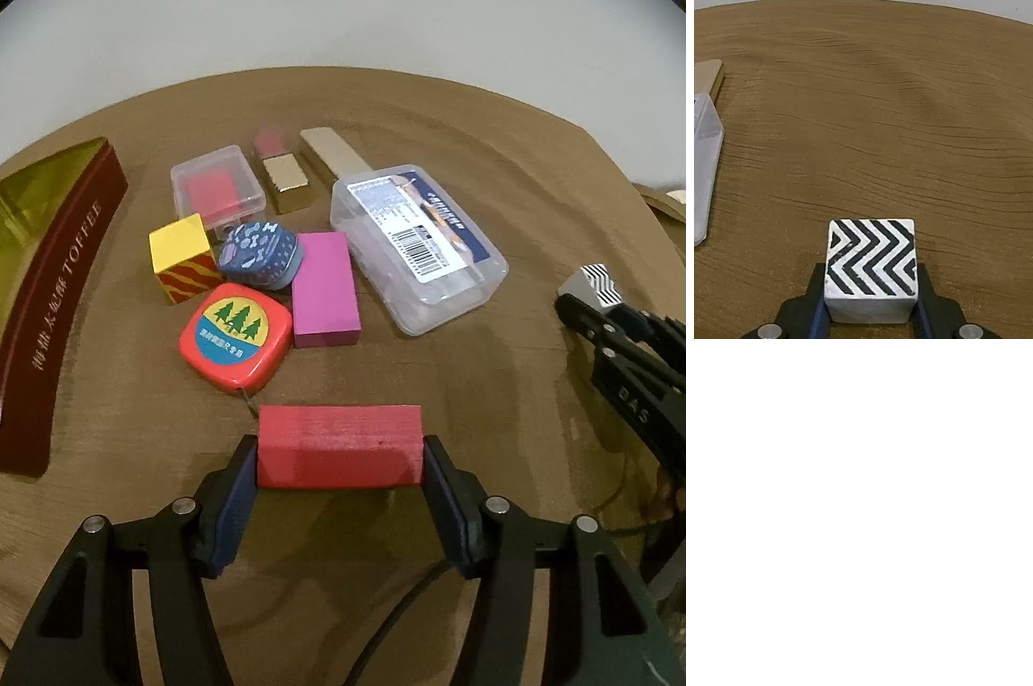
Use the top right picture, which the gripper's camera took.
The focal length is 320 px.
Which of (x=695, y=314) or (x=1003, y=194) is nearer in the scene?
(x=695, y=314)

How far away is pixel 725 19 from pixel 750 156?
30.1 cm

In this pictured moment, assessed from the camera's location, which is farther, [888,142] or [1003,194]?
[888,142]

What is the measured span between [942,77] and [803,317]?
8.29 inches

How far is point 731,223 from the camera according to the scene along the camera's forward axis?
0.496ft

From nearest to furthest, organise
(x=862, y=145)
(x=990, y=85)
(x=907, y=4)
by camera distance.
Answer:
(x=862, y=145)
(x=990, y=85)
(x=907, y=4)

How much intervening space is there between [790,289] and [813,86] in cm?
15.8

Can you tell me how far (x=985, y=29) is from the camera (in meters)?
0.314

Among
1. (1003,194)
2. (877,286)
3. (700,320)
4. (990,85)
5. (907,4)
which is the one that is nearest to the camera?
(877,286)

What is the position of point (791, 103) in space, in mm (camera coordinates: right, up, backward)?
(-51, 48, -219)

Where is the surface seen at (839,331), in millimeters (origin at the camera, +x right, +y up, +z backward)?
(-10, -65, -113)

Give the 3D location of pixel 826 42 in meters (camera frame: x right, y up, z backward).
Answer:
(-0.037, 0.124, -0.285)

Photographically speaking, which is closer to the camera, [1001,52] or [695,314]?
[695,314]

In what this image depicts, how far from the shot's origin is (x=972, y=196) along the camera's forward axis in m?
0.158

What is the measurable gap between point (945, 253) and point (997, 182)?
0.056 m

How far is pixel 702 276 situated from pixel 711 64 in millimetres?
188

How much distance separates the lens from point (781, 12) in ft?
1.190

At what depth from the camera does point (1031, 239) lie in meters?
0.138

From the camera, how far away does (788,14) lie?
0.354 metres

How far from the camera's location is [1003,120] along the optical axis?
20.1 cm

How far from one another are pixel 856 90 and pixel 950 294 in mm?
159

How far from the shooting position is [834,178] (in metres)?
0.170

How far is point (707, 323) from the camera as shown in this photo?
0.114 m
